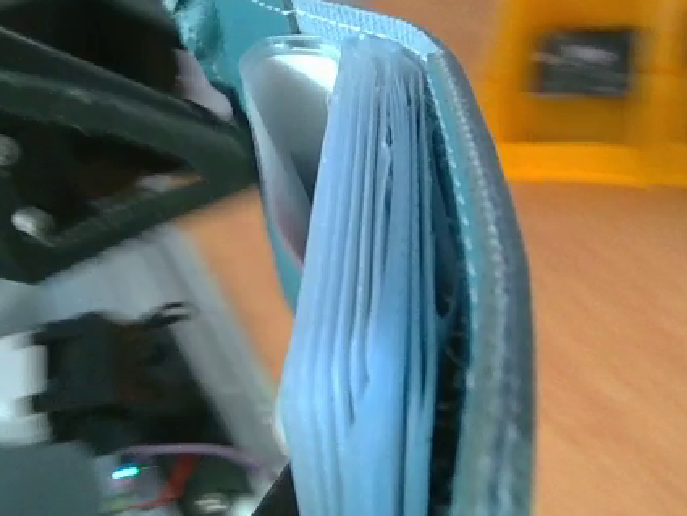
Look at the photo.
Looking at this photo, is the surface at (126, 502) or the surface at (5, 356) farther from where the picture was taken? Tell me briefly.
The more distant is the surface at (126, 502).
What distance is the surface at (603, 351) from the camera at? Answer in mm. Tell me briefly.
Roughly 424 mm from the viewpoint.
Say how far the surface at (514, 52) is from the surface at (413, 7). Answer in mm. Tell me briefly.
Best guess: 166 mm.
